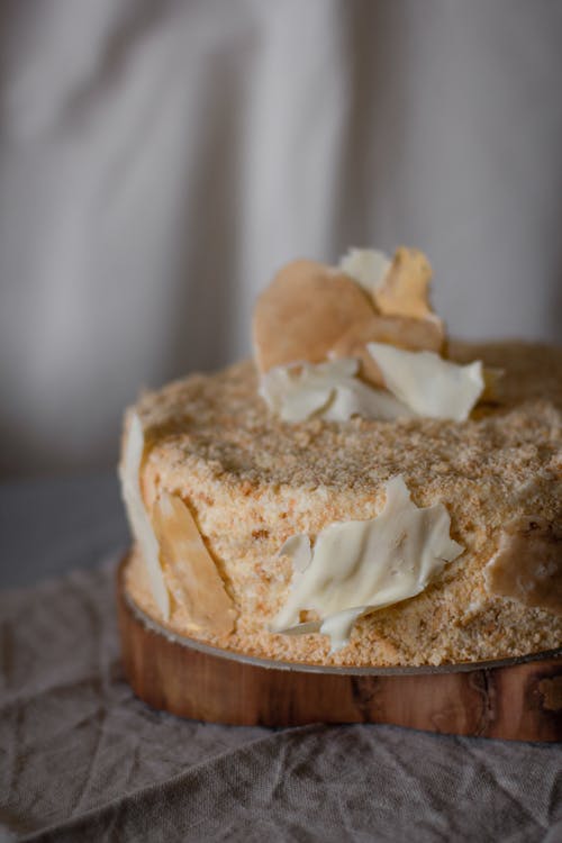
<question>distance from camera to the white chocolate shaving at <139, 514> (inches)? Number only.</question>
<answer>19.9</answer>
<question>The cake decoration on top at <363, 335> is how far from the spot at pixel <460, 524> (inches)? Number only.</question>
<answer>4.5</answer>
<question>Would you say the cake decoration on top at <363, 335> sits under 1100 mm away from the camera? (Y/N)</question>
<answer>Y</answer>
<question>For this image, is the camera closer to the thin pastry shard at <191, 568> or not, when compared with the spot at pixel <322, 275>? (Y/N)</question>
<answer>Y</answer>
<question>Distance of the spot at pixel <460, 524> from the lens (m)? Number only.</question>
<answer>0.464</answer>
